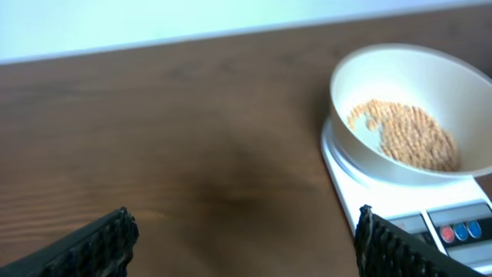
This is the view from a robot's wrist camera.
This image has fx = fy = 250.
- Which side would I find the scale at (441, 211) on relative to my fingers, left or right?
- In this image, the scale at (441, 211) sits on the gripper's right.
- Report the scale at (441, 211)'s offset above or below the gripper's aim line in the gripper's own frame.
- The TCP, moving up or down in the gripper's own frame to center on the scale at (441, 211), needs to go 11.5 cm down.
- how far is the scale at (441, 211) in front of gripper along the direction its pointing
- Moving straight along its axis, the tool tip reaches the level of the scale at (441, 211) after 13.4 cm.
